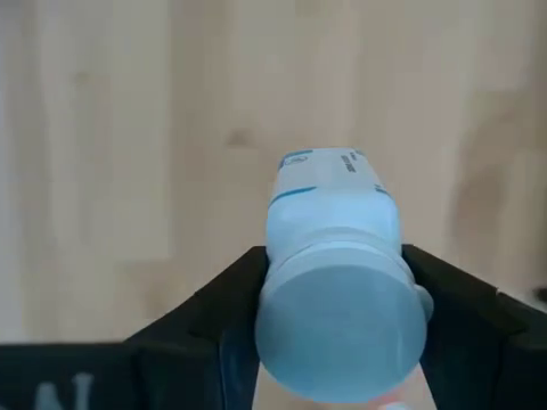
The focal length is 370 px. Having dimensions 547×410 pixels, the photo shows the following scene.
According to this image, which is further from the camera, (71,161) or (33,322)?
(33,322)

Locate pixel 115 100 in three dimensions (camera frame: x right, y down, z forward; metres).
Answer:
(-0.120, -0.080, 0.291)

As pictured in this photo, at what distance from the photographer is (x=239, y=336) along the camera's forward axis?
0.076 metres

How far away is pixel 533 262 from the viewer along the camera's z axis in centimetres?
31.9

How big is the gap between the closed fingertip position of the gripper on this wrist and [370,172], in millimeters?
34

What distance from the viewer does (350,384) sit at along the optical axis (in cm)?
8.1

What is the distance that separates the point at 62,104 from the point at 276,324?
0.284 m

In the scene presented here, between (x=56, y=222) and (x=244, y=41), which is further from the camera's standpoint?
(x=56, y=222)

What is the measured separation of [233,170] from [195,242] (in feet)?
0.222

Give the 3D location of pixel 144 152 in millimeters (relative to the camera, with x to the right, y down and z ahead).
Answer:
(-101, -42, 298)

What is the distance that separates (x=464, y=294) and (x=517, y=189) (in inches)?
11.36

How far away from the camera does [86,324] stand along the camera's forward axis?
1.075 feet

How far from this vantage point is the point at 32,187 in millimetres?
304

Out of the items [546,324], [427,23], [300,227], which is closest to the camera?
[546,324]

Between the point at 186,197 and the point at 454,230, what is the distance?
227 millimetres

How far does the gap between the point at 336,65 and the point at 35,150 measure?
0.242m

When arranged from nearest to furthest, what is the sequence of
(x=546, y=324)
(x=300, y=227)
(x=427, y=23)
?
(x=546, y=324) < (x=300, y=227) < (x=427, y=23)

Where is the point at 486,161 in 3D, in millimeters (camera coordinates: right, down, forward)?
(177, -37, 301)

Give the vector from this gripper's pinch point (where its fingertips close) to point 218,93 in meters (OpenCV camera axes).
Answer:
(-0.059, -0.104, 0.181)

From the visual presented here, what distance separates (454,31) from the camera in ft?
0.925

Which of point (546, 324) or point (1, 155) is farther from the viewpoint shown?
point (1, 155)

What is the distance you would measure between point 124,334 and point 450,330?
12.43 inches

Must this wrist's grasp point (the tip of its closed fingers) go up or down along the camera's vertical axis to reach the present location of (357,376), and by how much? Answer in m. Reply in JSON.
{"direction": "down", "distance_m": 0.019}

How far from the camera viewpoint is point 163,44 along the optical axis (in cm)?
28.3

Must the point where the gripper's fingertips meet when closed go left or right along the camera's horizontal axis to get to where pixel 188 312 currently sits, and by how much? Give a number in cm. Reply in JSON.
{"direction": "left", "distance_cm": 3.2}

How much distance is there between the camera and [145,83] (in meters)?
0.288

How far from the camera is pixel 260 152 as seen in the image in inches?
11.76
